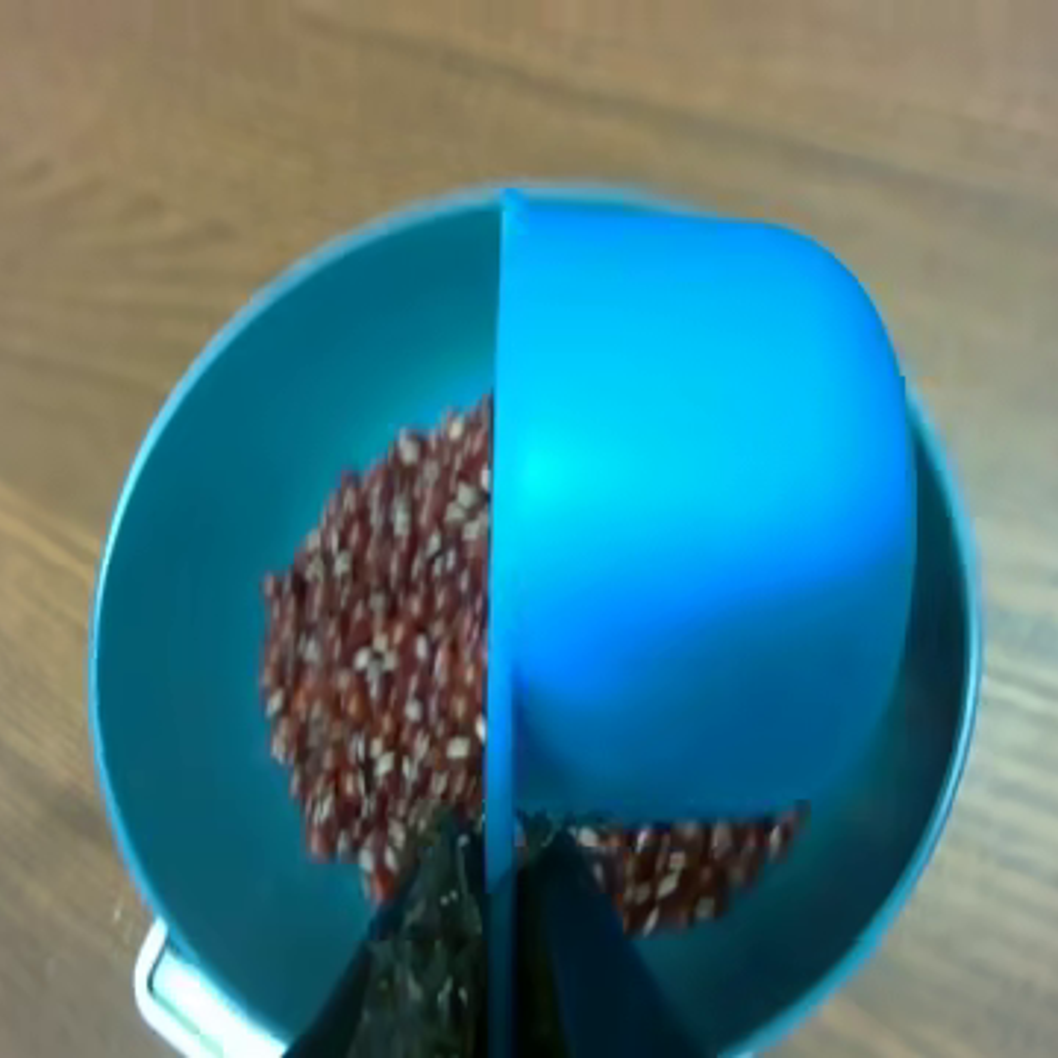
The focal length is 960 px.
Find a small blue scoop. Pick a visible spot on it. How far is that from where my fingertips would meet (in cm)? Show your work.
Where the fingertips would meet: pixel (518, 874), depth ≈ 9.5 cm
Small blue scoop: pixel (700, 495), depth ≈ 9.6 cm
Forward = object depth − fingertip depth = 9.6 − 9.5 = 0.1 cm
Right of the fingertips ≈ 1.8 cm
Down from the fingertips ≈ -3.8 cm
Distance = √(forward² + right² + down²) = √(0.1² + 1.8² + (-3.8)²) = 4.2 cm
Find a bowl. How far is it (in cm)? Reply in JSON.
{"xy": [348, 354], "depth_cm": 22.0}
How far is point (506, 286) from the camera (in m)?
0.101
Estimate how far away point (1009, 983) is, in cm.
22.3
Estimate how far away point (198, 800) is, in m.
0.201
